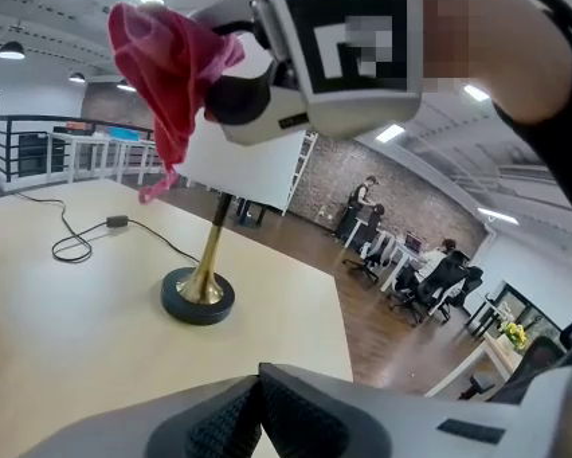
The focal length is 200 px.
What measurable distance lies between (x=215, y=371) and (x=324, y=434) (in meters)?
0.223

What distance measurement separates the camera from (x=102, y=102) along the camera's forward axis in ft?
11.755

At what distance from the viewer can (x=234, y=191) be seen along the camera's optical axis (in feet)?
0.641

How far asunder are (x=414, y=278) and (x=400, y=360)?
4.794 ft

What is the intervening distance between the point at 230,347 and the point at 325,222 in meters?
5.085

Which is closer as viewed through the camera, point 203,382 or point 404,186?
point 203,382

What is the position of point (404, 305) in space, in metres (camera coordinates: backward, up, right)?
(-2.826, -1.116, 1.884)

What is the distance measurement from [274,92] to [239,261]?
46.1 centimetres

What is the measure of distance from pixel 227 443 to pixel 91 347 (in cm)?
24.0

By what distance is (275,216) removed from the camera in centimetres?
451.6

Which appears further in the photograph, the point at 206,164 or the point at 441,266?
the point at 441,266

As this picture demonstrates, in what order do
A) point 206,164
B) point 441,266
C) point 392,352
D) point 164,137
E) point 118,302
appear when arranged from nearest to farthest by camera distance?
point 164,137, point 206,164, point 118,302, point 392,352, point 441,266

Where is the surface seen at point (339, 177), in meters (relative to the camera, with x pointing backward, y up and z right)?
(-4.948, 1.248, 1.286)

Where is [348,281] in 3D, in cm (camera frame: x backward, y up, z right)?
(-286.6, -74.2, 92.6)

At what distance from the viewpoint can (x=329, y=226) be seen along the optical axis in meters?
5.223

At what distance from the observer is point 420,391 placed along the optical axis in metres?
1.292

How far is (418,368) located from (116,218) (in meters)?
2.558

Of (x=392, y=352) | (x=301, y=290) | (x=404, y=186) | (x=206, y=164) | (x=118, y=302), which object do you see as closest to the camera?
(x=206, y=164)

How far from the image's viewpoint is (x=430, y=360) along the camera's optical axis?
70.82 inches

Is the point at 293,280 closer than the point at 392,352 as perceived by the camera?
Yes

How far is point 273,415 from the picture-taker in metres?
0.075

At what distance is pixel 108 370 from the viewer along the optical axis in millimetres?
141

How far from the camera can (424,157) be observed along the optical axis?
13.942 ft
